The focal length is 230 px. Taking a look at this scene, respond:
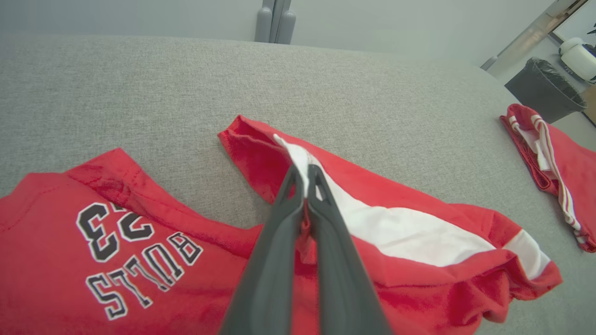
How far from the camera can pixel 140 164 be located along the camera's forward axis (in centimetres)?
16.8

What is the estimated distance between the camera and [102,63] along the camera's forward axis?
21.3 centimetres

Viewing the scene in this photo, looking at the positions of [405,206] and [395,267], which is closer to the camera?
[395,267]

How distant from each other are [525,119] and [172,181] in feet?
1.56

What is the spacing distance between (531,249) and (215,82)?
0.32 m

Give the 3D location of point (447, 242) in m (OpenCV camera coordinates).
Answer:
(0.109, 0.061, 0.162)

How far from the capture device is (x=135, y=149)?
17.3cm

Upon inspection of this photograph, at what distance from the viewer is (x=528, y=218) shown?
0.27 metres

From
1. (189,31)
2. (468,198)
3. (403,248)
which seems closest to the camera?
(403,248)

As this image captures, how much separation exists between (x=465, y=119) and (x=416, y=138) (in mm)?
129

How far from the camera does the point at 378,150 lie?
24.4 centimetres

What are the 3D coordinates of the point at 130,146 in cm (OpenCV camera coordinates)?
(-12.9, -0.9, 17.3)

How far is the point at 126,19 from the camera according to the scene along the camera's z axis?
1.700 ft

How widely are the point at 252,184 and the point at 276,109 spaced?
0.301 ft

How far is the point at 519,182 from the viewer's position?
29.8 centimetres

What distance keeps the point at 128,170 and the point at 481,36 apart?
1230 millimetres

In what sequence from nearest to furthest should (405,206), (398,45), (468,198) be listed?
1. (405,206)
2. (468,198)
3. (398,45)

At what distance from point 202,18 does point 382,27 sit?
56.1cm

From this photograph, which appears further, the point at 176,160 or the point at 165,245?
the point at 176,160

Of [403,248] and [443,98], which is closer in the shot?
[403,248]

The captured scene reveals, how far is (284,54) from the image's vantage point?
1.003ft

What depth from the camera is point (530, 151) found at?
12.89 inches

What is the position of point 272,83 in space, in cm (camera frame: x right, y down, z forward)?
(-2.8, -8.6, 25.8)
